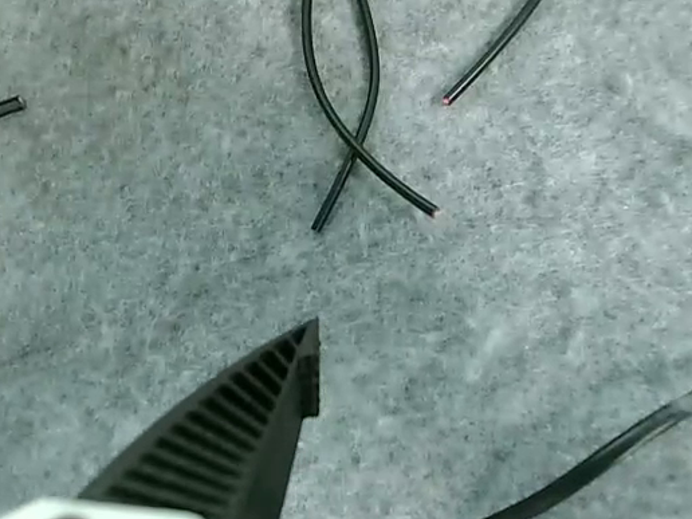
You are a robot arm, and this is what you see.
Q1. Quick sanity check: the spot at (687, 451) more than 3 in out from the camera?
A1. yes

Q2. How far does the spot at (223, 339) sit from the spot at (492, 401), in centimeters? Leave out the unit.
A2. 8.8

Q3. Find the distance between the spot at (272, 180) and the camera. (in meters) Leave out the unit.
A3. 0.204

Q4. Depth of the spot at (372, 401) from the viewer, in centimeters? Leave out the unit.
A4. 18.8

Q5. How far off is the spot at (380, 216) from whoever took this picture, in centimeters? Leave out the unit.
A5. 19.6

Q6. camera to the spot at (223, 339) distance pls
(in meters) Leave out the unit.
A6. 0.202

